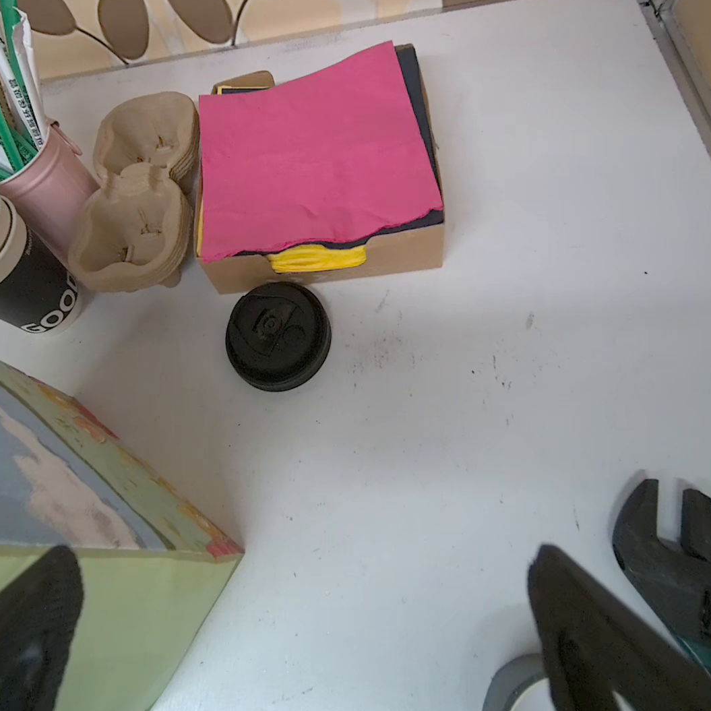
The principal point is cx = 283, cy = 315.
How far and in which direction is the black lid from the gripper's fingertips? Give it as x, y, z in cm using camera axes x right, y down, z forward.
-2.1, -3.9, 27.3
